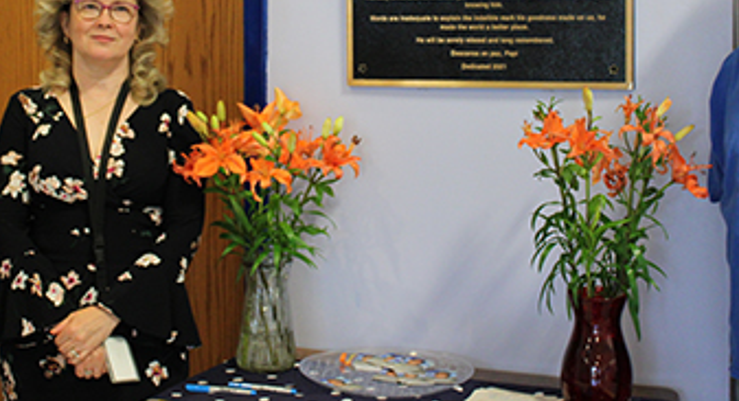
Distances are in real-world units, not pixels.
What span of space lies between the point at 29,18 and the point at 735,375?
202 cm

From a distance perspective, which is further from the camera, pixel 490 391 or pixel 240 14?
pixel 240 14

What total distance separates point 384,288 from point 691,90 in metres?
0.81

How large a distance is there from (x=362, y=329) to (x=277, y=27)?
29.8 inches

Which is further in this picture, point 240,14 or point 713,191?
point 240,14

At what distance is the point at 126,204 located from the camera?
1950mm

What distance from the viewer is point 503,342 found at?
2.17 meters

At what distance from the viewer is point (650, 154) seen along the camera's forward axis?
187 centimetres

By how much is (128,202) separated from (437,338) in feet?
2.54

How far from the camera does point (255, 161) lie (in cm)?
196

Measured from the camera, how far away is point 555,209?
2.12 m

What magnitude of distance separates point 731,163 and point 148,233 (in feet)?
3.77

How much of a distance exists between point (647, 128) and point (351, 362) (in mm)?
812

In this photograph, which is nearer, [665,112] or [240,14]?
[665,112]

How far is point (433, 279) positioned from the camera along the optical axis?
221 cm

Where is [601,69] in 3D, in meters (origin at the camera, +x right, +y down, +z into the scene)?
(0.50, -0.28, 2.05)

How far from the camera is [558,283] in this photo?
212cm

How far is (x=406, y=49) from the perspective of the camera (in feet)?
7.17

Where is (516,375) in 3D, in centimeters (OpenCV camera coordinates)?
(32, 38, 212)

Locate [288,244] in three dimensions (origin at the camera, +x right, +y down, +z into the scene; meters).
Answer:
(-0.18, 0.10, 2.08)

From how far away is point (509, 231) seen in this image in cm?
214
